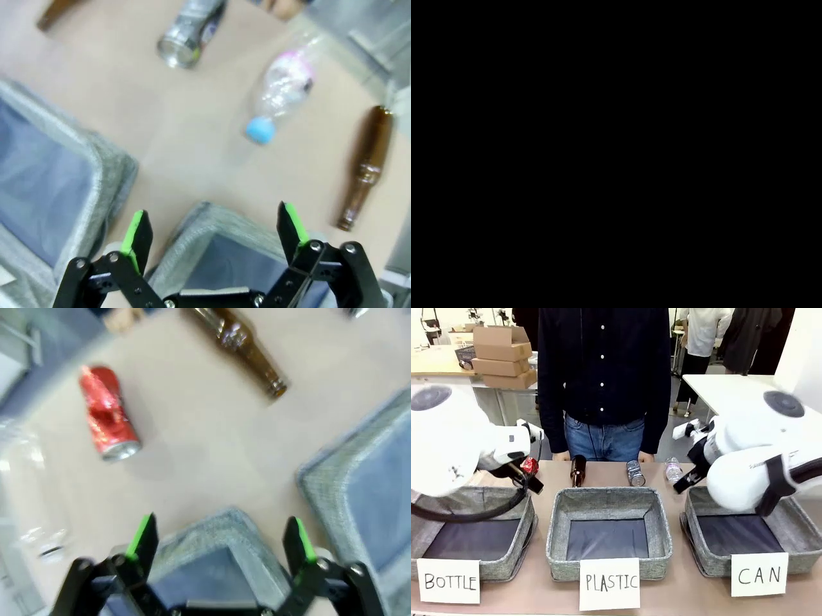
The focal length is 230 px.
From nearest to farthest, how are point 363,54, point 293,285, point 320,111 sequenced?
1. point 293,285
2. point 320,111
3. point 363,54

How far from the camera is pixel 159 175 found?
0.906 feet

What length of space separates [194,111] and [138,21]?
0.527 ft

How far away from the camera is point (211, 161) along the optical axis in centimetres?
28.4

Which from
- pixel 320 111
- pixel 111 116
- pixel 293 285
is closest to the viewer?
pixel 293 285

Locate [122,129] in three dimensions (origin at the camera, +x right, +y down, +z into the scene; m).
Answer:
(-0.103, -0.036, 0.275)

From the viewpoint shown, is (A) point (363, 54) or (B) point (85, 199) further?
(A) point (363, 54)

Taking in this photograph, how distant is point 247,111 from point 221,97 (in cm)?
3.9

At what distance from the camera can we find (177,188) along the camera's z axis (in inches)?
10.93

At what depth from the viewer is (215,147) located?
0.286 meters

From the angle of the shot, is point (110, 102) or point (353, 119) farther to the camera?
point (353, 119)

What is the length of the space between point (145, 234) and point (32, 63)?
32.7 cm

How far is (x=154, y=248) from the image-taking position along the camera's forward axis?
26.8 centimetres

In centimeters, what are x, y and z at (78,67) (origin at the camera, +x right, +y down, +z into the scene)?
(-17.6, -12.7, 27.4)

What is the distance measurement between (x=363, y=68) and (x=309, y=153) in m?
1.547

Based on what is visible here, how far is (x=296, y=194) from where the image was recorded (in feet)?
0.963

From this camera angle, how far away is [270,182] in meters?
0.291

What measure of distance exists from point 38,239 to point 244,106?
0.330m

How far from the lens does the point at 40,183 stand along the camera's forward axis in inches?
9.87

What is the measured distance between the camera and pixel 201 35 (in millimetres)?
261

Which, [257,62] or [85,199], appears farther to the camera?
[257,62]

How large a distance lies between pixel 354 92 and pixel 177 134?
11.37 inches

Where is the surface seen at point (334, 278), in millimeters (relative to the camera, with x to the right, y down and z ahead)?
(60, 56, 88)
